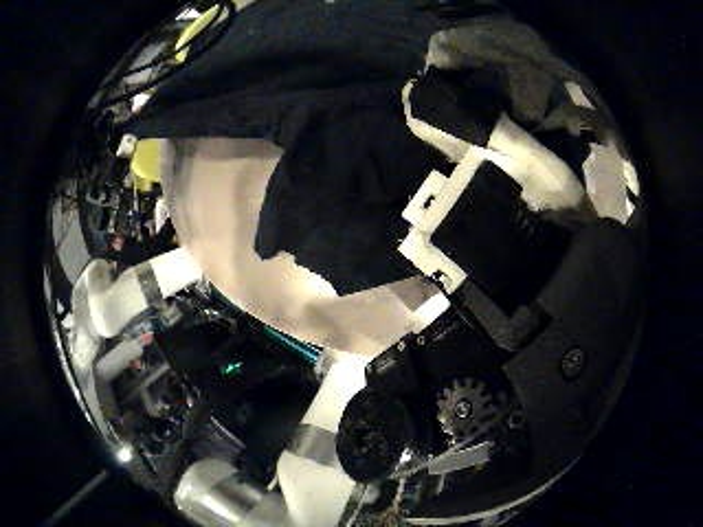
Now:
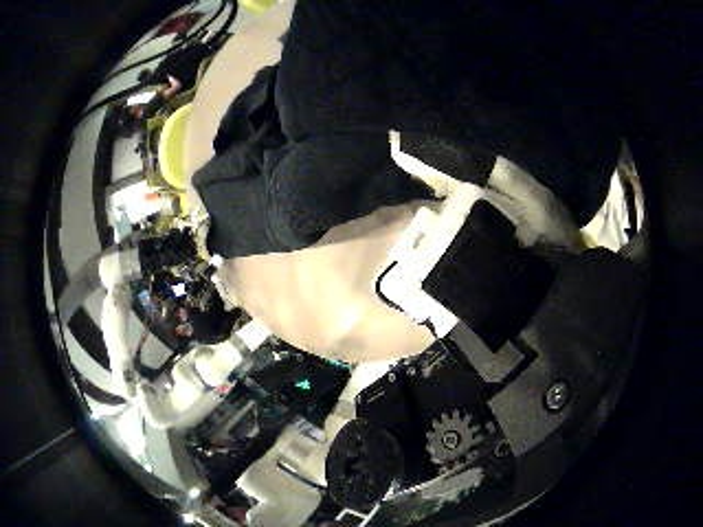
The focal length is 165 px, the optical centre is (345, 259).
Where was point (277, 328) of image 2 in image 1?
[208, 261]
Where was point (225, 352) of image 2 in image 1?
[125, 286]
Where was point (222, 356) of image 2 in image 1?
[121, 292]
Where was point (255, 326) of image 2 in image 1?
[180, 258]
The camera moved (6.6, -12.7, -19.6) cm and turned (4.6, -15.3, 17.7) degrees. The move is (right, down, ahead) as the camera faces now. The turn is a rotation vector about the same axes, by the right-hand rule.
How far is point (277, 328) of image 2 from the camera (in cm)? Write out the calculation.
Match in image 1: (208, 261)
Lens distortion: too large to triangulate
Depth ≈ 43.7 cm
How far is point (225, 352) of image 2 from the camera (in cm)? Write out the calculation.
Match in image 1: (125, 286)
Lens distortion: too large to triangulate
Depth ≈ 44.3 cm
